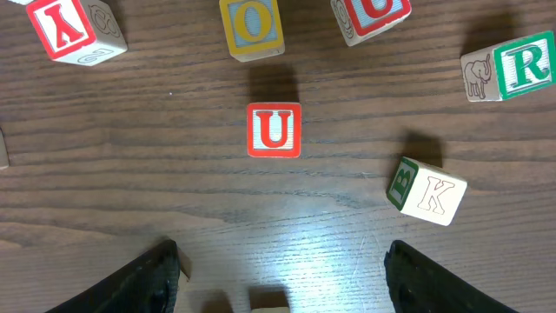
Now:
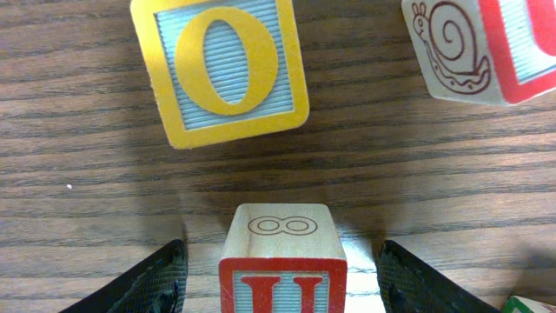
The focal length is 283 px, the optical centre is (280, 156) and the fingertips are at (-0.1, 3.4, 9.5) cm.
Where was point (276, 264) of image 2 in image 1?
[270, 106]
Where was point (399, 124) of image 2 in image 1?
[333, 60]
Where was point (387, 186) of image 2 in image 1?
[329, 93]
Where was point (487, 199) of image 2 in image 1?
[382, 100]
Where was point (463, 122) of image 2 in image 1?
[365, 59]
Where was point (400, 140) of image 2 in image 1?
[333, 68]
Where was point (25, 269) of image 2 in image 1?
[143, 141]
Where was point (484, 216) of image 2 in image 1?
[381, 110]
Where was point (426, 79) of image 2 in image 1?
[344, 37]
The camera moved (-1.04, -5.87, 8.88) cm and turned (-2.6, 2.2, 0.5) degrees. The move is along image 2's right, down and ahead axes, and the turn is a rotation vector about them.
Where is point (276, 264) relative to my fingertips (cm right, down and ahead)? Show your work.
Match in image 1: (270, 106)
Lens distortion: small
With the camera's turn undone = (270, 106) rotated by (2.6, -2.2, -0.5) degrees = (258, 93)
Shift in y = 93 - 264 = -171 px
Pixels from centre = 93 - 156 = -63 px
Depth = (focal length · move down - pixels from centre · move ahead) / shift = (283 · (-5.87) - (-63) · 8.88) / (-171) = (-1661.21 - (-559.44)) / (-171) = -1101.77 / (-171) = 6.4 cm
Right of the camera = (x - centre x) · depth / focal length = (276 - 280) · 6.4 / 283 = -0.1 cm
Down from the camera = (y - centre y) · depth / focal length = (264 - 156) · 6.4 / 283 = 2.4 cm
From the fingertips = (right, down, depth) - fingertips = (-0.1, 2.4, 6.4) - (-0.1, 3.4, 9.5) = (0.0, -1.0, -3.1) cm
Would closing now pinch that exact spot? no
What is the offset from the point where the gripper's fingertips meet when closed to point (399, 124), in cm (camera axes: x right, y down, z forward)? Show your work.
Match in image 1: (333, 60)
Lens distortion: small
With the camera's turn undone = (333, 60) rotated by (2.6, -2.2, -0.5) degrees = (322, 46)
Shift in y = 46 - 124 = -78 px
Pixels from centre = 46 - 156 = -110 px
Depth = (focal length · move down - pixels from centre · move ahead) / shift = (283 · (-5.87) - (-110) · 8.88) / (-78) = (-1661.21 - (-976.8)) / (-78) = -684.41 / (-78) = 8.8 cm
Right of the camera = (x - centre x) · depth / focal length = (399 - 280) · 8.8 / 283 = 3.7 cm
Down from the camera = (y - centre y) · depth / focal length = (124 - 156) · 8.8 / 283 = -1.0 cm
From the fingertips = (right, down, depth) - fingertips = (3.7, -1.0, 8.8) - (-0.1, 3.4, 9.5) = (3.8, -4.4, -0.7) cm
Would closing now pinch that exact spot? no
